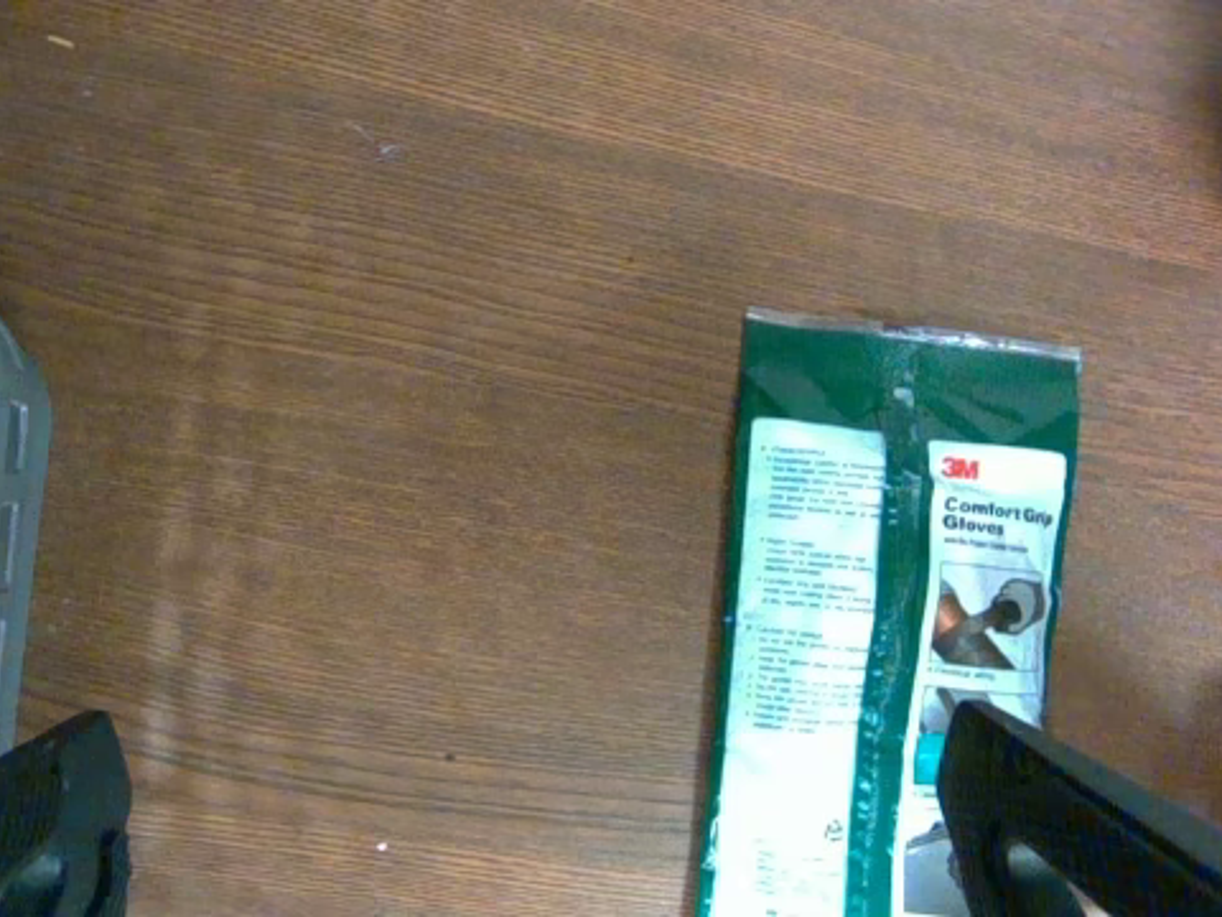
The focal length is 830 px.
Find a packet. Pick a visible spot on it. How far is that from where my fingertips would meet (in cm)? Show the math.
Where the fingertips would meet: at (531, 752), depth ≈ 9.5 cm
Packet: at (907, 424), depth ≈ 32.8 cm
Ahead = object depth − fingertip depth = 32.8 − 9.5 = 23.3 cm
Right of the fingertips ≈ 14.7 cm
Down from the fingertips ≈ -4.8 cm
Distance = √(ahead² + right² + down²) = √(23.3² + 14.7² + (-4.8)²) = 28.0 cm
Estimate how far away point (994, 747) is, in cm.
8.6
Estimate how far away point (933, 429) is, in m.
0.33
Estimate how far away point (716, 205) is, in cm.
33.4
